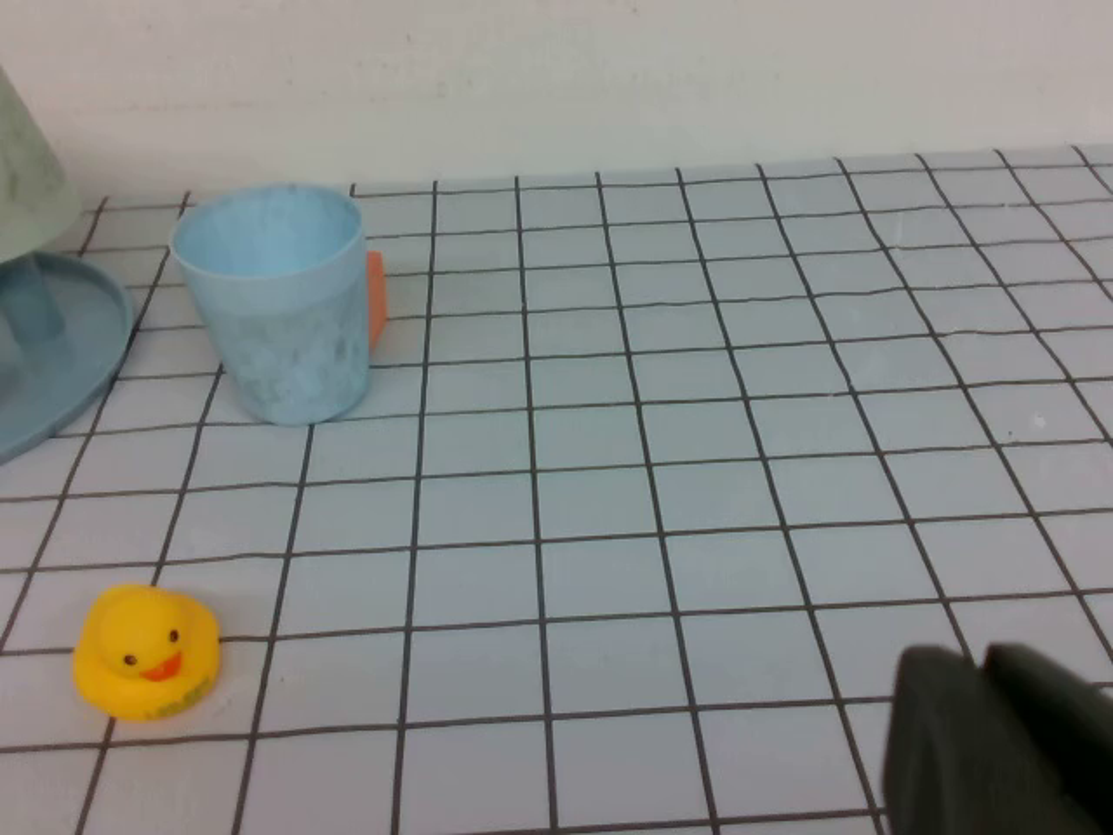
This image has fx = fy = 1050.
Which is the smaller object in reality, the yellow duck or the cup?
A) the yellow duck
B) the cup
A)
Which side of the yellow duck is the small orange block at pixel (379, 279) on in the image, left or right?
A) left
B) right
B)
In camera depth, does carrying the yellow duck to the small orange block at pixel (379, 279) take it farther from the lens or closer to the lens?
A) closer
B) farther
B)
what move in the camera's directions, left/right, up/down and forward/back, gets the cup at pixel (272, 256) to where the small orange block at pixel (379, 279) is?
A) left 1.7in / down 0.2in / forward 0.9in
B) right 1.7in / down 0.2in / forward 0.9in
B)
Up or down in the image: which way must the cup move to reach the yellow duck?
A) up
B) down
B)
